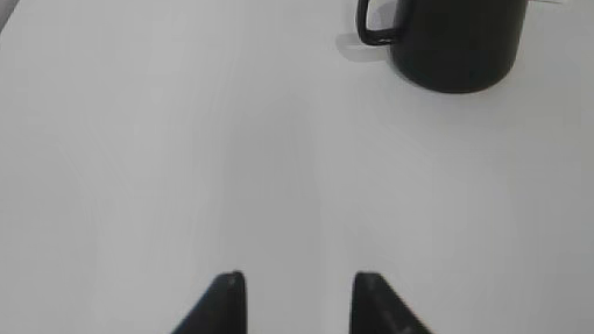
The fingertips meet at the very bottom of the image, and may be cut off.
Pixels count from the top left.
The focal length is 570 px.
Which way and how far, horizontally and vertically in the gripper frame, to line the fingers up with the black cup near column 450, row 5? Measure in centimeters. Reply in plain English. The sideways and vertical offset from the gripper's axis to the black cup near column 450, row 5 is 10.0 centimeters to the right and 3.8 centimeters up.
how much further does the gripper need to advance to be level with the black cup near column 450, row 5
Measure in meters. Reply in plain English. Along the gripper's pointing direction, the black cup near column 450, row 5 lies ahead of the fingertips by 0.275 meters.
